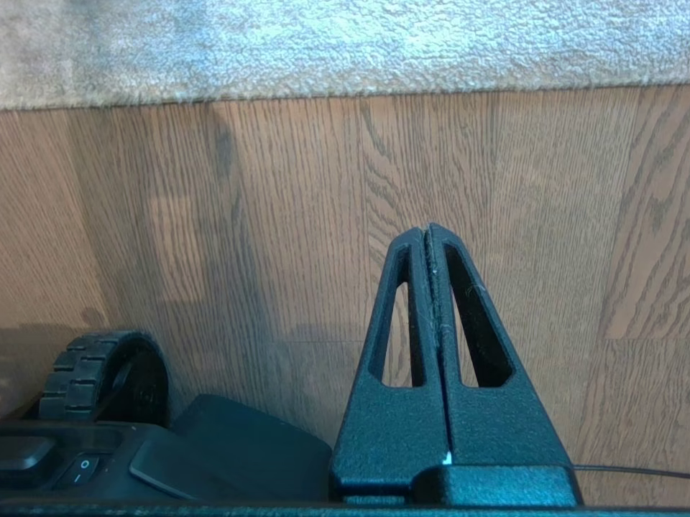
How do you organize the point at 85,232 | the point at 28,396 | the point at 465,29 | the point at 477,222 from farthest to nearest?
1. the point at 28,396
2. the point at 85,232
3. the point at 477,222
4. the point at 465,29

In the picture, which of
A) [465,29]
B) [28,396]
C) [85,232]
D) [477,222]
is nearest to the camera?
[465,29]

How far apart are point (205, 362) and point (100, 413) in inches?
5.47

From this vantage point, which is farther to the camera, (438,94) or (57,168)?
(57,168)

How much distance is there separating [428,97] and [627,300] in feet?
0.986

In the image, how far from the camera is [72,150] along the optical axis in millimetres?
487

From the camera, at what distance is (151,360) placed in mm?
539

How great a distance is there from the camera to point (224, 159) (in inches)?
18.50

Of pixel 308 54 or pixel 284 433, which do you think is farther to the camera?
pixel 284 433

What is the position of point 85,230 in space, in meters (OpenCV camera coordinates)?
(-0.278, -0.030, 0.524)

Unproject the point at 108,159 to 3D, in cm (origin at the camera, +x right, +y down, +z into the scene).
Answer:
(-23.5, -9.9, 48.7)

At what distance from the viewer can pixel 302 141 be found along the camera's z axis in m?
0.452

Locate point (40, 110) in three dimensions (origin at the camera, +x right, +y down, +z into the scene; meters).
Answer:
(-0.293, -0.143, 0.475)

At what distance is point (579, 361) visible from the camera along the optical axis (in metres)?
0.502

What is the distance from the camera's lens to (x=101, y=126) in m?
0.474

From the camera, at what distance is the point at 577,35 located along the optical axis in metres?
0.372

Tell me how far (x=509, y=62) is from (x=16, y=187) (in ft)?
1.660

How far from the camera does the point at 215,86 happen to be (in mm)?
434

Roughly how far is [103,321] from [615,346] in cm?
59.4

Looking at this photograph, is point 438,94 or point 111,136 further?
point 111,136

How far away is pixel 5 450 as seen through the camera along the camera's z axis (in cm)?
37.4

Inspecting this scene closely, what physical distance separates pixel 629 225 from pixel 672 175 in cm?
6.0

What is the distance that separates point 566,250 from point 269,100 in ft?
1.073
